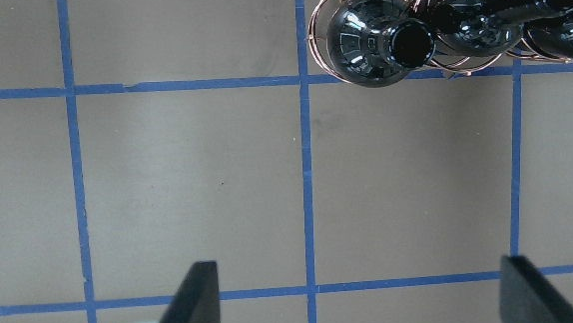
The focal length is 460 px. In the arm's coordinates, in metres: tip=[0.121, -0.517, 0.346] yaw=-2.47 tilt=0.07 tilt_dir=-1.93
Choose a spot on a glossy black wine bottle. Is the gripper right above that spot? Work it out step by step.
Glossy black wine bottle: pixel (377, 41)
Where the gripper would land: (314, 132)
Error right in the image ≈ 0.031 m
Error up in the image ≈ 0.085 m
Image right, in the arm's axes = (cos(yaw), sin(yaw)) = (cos(-2.47), sin(-2.47)) = (-0.783, -0.622)
Image up, in the arm's axes = (-sin(yaw), cos(yaw)) = (0.622, -0.783)
Move = error right × image right + error up × image up = 0.031 × (-0.783, -0.622) + 0.085 × (0.622, -0.783) = (0.029, -0.086) m
Target = tip + move = (0.121, -0.517) + (0.029, -0.086) = (0.150, -0.603) m
Distance to move = √(0.029² + (-0.086)²) = 0.091 m
Lined up (within 0.02 m)? 0.091 ≥ 0.02, so no
